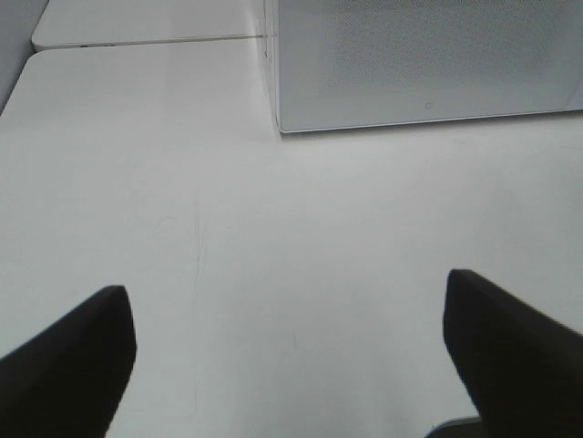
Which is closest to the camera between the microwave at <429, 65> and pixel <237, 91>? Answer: The microwave at <429, 65>.
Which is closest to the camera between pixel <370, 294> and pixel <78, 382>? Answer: Pixel <78, 382>.
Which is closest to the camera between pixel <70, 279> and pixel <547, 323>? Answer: Pixel <547, 323>.
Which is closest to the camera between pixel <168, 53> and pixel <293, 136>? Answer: Pixel <293, 136>.
